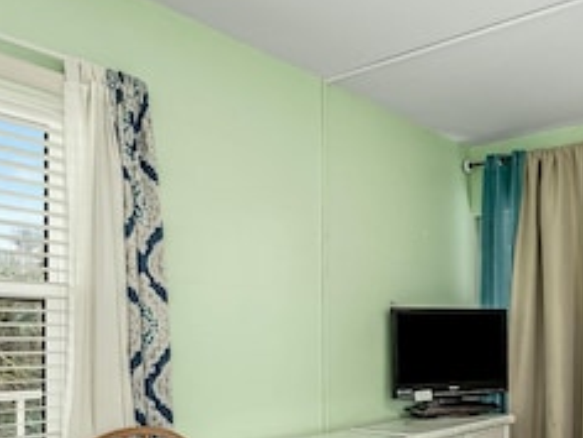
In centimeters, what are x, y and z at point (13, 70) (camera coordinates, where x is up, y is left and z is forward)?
(42, 80, 235)

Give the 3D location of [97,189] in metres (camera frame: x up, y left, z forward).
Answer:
(0.07, 0.60, 2.38)

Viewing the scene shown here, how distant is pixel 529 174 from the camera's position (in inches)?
143

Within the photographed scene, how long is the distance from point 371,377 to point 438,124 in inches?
62.4

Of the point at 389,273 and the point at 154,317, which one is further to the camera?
the point at 389,273

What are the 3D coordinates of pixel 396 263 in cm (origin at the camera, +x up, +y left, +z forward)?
(-26, -63, 356)

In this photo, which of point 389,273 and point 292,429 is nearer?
point 292,429

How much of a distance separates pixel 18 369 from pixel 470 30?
83.4 inches

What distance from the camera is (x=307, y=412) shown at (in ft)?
9.74

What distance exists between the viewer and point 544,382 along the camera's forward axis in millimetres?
3376

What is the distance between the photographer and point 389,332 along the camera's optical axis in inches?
136

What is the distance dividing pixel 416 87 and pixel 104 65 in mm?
1482

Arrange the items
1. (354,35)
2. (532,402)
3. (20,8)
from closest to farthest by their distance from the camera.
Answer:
(20,8)
(354,35)
(532,402)

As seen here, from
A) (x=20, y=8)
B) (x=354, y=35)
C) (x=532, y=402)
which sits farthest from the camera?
(x=532, y=402)

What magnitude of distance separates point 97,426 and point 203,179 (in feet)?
3.45

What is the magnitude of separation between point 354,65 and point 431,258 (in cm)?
126

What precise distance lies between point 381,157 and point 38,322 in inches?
77.7

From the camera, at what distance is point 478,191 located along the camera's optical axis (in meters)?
4.06

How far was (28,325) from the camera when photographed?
7.48ft

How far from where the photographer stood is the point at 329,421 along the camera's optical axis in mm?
3058

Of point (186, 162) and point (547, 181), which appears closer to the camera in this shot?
point (186, 162)

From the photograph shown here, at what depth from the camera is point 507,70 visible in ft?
9.85

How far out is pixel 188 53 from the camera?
9.24 feet
